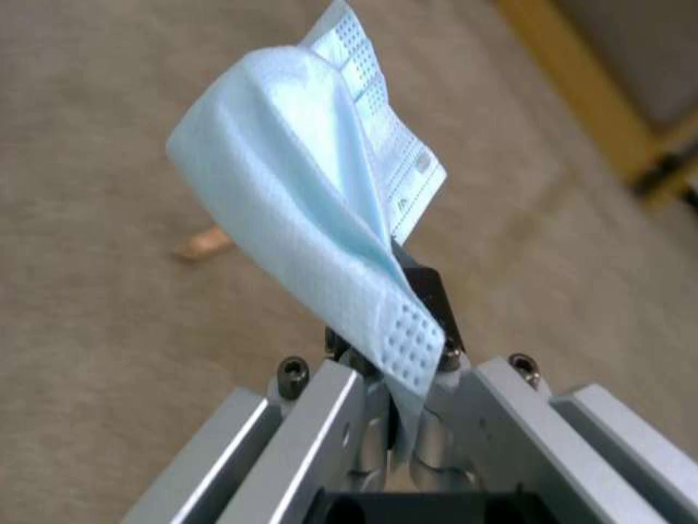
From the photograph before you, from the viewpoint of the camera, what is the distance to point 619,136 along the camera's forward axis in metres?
0.911

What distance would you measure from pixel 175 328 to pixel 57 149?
13.8 centimetres

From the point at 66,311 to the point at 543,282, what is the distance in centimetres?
53.4

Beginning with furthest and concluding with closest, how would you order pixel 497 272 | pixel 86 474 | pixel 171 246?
pixel 497 272, pixel 171 246, pixel 86 474

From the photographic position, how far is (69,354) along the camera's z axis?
0.221 meters

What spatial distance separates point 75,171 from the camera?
26.8 cm

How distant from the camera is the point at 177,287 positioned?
26.7cm

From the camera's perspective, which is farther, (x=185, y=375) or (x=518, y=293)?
(x=518, y=293)

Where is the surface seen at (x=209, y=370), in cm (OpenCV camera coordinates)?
(-10.0, 5.8, 25.4)

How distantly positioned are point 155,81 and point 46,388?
0.221 metres

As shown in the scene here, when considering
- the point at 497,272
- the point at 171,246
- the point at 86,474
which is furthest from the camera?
the point at 497,272

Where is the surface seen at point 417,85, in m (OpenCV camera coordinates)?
(0.108, -0.210, 0.565)

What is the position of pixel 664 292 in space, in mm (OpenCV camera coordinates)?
(616, 45, 693)

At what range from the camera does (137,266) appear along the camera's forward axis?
26.0 centimetres

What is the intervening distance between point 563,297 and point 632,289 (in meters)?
0.229

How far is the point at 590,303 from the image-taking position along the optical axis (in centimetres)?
54.1

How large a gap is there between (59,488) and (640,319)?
769mm

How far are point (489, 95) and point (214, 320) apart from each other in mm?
615

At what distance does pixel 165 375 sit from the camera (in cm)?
24.0

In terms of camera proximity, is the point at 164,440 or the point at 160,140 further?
the point at 160,140

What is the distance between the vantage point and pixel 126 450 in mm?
215

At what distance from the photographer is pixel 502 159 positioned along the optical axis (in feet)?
1.961

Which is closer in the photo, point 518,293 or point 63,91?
point 63,91
